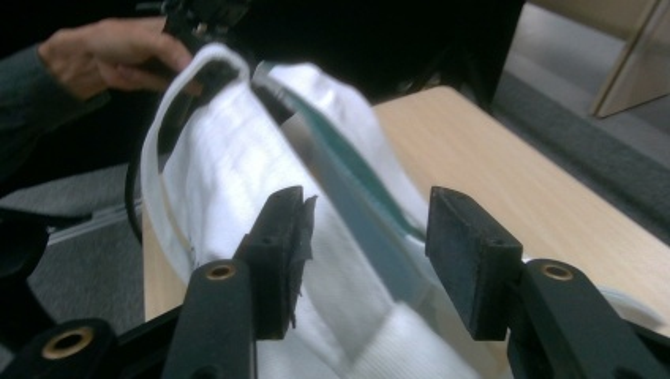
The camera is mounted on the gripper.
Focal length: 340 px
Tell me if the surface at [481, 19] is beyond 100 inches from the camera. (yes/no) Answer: no
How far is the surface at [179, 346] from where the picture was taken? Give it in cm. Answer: 4.9 centimeters
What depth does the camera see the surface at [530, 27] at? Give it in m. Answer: 2.261 meters
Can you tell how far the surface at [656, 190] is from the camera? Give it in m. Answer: 1.291 meters
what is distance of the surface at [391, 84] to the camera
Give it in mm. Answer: 1563 millimeters
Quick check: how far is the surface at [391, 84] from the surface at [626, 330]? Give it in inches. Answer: 63.2 inches
